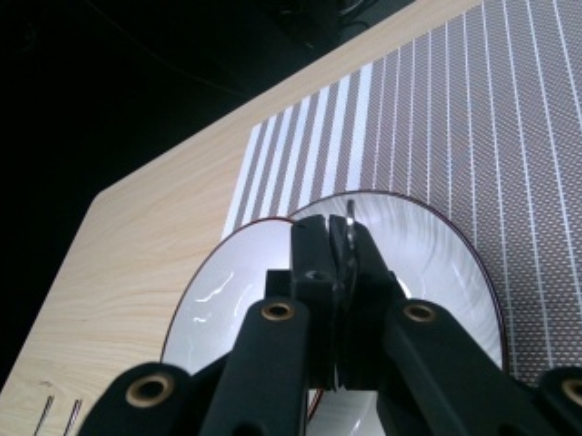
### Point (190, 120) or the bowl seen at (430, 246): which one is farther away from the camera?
point (190, 120)

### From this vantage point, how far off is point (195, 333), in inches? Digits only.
8.3

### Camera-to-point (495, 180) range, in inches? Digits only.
8.1

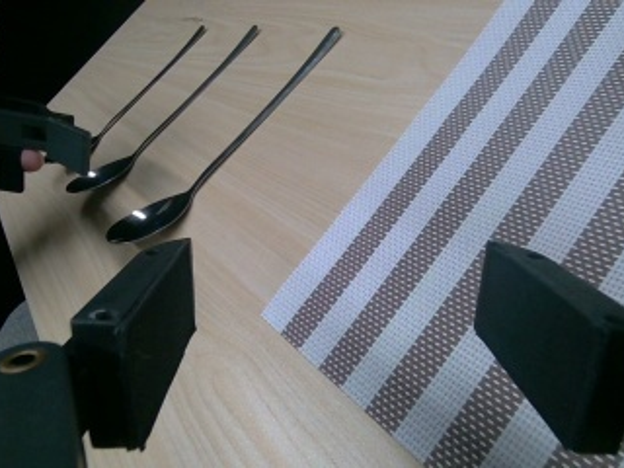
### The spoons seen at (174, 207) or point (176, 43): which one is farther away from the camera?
point (176, 43)

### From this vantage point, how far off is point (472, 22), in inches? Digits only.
8.1

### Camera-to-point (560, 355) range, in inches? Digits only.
2.8

